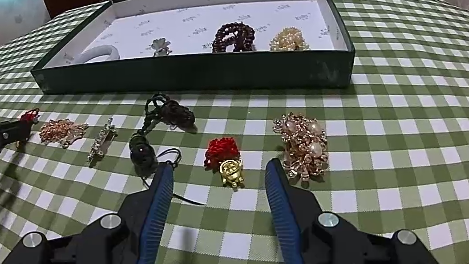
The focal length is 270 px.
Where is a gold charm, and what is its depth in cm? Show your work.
Position in the image: (231, 169)
Edges: (230, 159), (231, 187)
Size in the image = sqrt((231 - 230)**2 + (187 - 159)**2) = 28 px
Real size ~ 1.7 cm
Depth = focal length * real size / size in the image = 270 * 1.7 / 28 = 16.4 cm
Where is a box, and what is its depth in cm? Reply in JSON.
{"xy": [184, 14], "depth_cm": 37.7}
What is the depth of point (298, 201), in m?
0.09
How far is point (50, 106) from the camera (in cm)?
26.0
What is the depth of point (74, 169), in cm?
18.5
